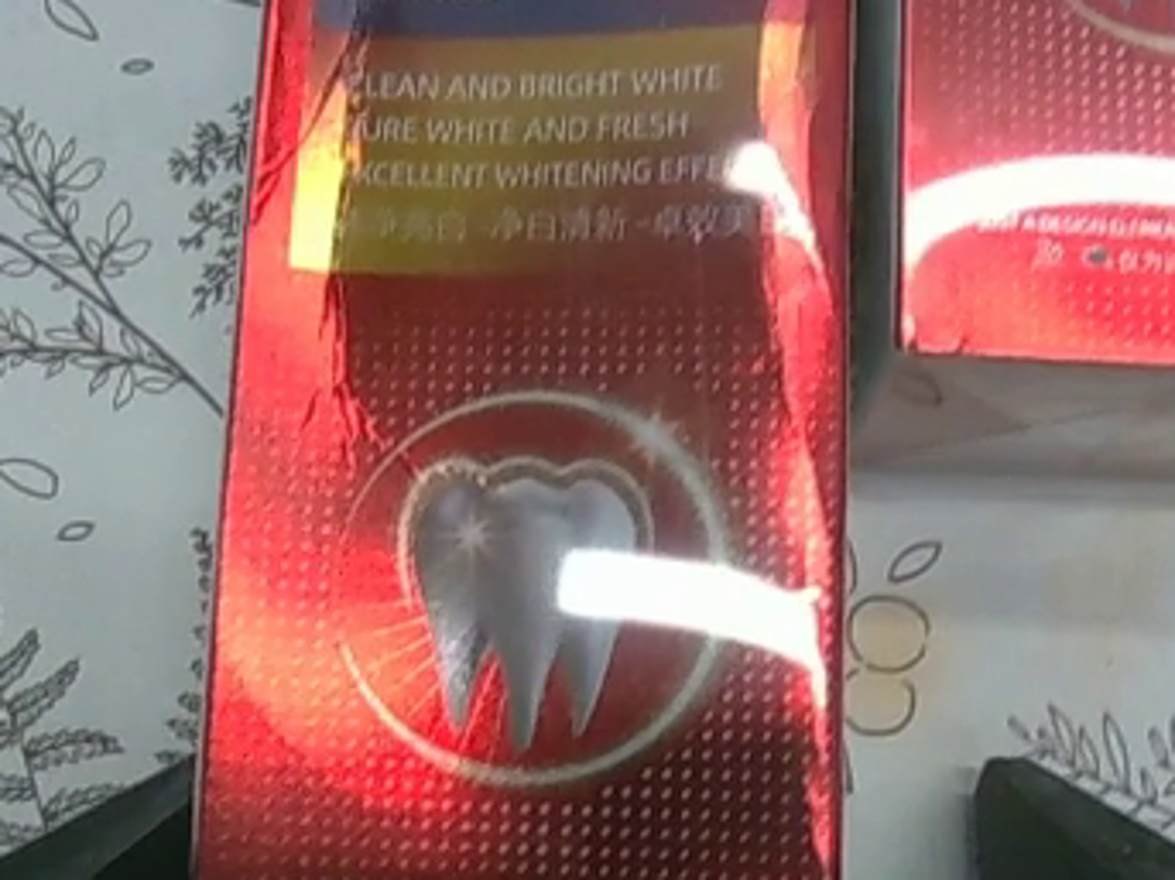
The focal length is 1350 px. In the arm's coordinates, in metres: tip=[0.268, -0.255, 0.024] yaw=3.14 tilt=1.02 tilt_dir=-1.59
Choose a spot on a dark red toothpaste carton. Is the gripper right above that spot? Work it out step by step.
Dark red toothpaste carton: at (536, 481)
Where the gripper would land: (615, 790)
Offset right in the image ≈ -0.007 m
Offset up in the image ≈ 0.026 m
Image right, in the arm's axes = (cos(yaw), sin(yaw)) = (cos(3.14), sin(3.14)) = (-1.000, 0.002)
Image up, in the arm's axes = (-sin(yaw), cos(yaw)) = (-0.002, -1.000)
Move = offset right × image right + offset up × image up = -0.007 × (-1.000, 0.002) + 0.026 × (-0.002, -1.000) = (0.007, -0.026) m
Goal = tip + move = (0.268, -0.255) + (0.007, -0.026) = (0.275, -0.281) m
Distance to move = √(0.007² + (-0.026)²) = 0.027 m
Lined up (within 0.02 m)? 0.027 ≥ 0.02, so no
